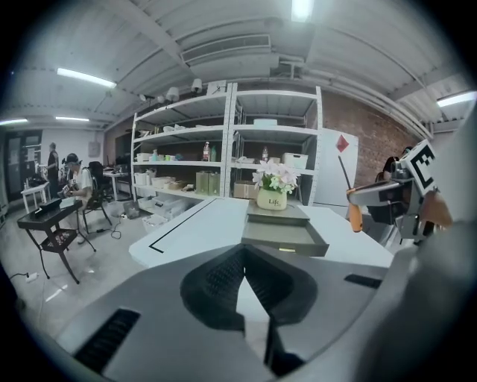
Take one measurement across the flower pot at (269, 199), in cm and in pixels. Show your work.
Real size ≈ 12.2 cm
Edges: (257, 197), (286, 203)
Apparent size = √((286 - 257)² + (203 - 197)²) = 30 px
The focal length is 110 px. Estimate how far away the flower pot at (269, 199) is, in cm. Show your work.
Depth = focal length × real size / apparent size = 110 × 12.2 / 30 = 44.7 cm
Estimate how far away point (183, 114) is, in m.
1.588
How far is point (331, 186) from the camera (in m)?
1.078
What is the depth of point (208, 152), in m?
1.324
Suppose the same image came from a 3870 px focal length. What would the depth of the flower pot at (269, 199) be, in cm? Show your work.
Depth = focal length × real size / apparent size = 3870 × 12.2 / 30 = 1573.8 cm
